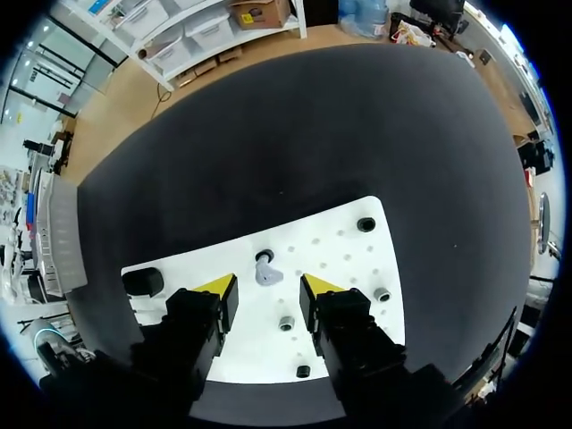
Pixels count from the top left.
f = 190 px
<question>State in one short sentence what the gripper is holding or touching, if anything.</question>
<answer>The gripper does not appear to be holding anything.</answer>
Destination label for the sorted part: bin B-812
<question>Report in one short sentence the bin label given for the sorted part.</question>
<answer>The sorted part should go to bin B-812.</answer>
<question>which one is more distant the point at <410, 82> or the spot at <267, 273></question>
<answer>The point at <410, 82>.</answer>
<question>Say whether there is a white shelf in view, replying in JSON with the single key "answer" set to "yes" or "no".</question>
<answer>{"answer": "yes"}</answer>
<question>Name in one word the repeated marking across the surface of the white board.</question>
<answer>Dots</answer>
<question>Depth-wise, which is further back, the point at <234, 207> or the point at <180, 79>?</question>
<answer>The point at <180, 79>.</answer>
